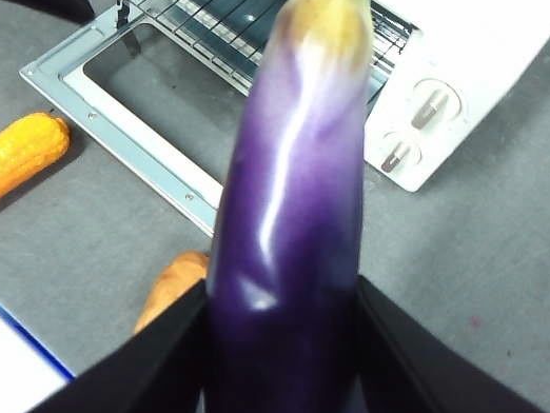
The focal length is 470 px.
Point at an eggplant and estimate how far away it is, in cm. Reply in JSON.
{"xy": [287, 233], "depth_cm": 9.2}
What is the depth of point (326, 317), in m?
0.096
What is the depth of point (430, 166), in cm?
40.9
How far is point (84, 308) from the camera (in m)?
0.403
